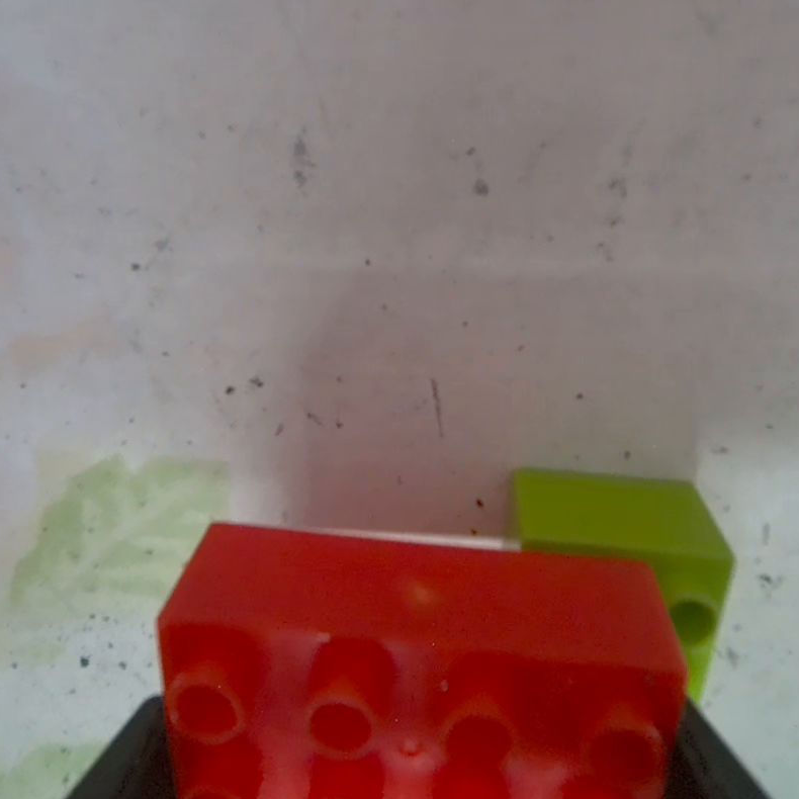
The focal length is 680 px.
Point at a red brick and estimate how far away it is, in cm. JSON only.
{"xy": [413, 635], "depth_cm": 8.0}
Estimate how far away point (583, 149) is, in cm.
10.1
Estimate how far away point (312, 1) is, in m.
0.097
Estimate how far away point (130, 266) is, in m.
0.112
